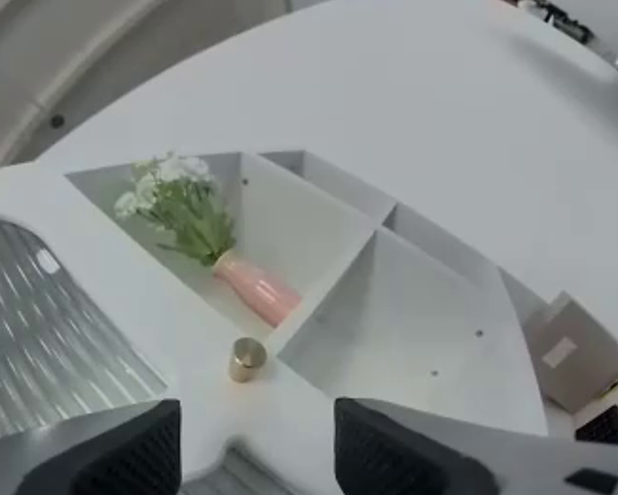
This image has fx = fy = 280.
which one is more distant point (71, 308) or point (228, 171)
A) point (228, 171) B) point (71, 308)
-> A
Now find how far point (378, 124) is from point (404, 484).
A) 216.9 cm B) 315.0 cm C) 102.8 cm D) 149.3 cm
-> C
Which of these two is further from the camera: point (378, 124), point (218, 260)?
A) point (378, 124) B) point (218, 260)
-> A
